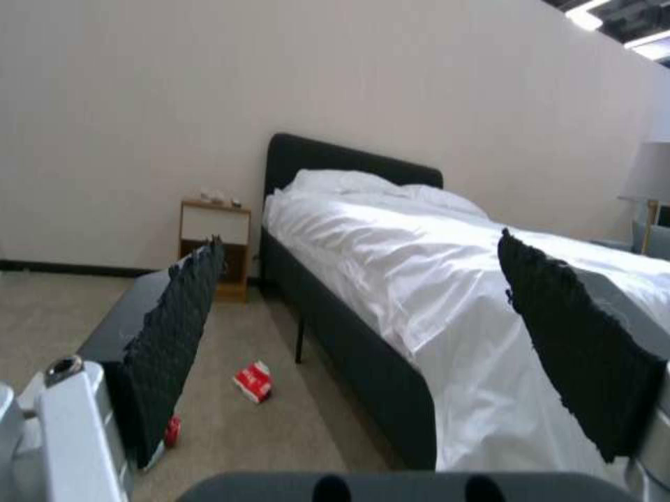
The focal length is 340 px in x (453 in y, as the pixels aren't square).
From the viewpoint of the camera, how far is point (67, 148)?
1932 mm

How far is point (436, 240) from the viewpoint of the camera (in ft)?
2.432

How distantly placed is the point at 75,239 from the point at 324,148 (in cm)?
161.2

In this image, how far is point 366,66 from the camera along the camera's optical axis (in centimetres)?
251.8

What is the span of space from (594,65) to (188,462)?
4265mm

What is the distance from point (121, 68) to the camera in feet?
6.467

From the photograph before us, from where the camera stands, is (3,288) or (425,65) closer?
(3,288)

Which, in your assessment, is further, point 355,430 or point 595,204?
point 595,204

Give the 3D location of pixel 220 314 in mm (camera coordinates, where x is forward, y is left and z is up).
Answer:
(1874, 640, -254)

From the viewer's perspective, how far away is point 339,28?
239.4cm

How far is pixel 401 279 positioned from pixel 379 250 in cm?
12.2

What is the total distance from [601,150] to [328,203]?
371.9 cm

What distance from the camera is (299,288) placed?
4.975 feet

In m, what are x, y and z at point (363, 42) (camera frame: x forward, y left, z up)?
(2.474, -0.195, 1.152)

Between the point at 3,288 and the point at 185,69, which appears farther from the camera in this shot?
the point at 185,69

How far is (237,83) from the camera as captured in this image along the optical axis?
2.211 metres

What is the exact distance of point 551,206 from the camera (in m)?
3.504

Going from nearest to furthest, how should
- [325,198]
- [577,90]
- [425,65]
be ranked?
[325,198] → [425,65] → [577,90]

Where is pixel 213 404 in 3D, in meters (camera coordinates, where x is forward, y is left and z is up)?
(1.160, 0.418, -0.390)

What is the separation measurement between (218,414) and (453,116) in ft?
8.425

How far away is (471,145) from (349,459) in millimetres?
2559

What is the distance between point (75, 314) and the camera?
1.579 m

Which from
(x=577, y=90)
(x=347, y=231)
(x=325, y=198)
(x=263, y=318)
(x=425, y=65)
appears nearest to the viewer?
(x=347, y=231)
